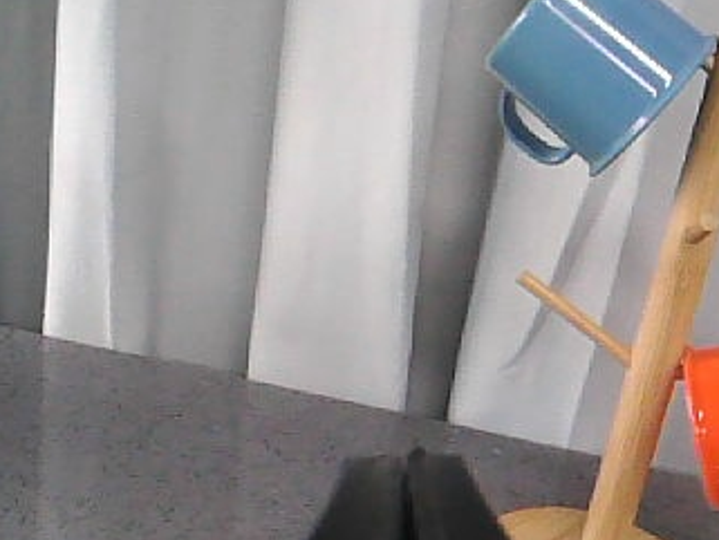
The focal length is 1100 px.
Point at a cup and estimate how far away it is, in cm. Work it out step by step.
Position in the image: (594, 54)
Edge pixels: (520, 16), (650, 120)
Size in the image = √((650 - 520)² + (120 - 16)²) = 166 px
Physical size ≈ 6.5 cm
Distance from the camera = focal length · physical size / size in the image = 1100 · 6.5 / 166 = 43.1 cm
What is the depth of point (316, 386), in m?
0.713
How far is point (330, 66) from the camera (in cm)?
61.7
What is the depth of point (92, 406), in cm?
65.3
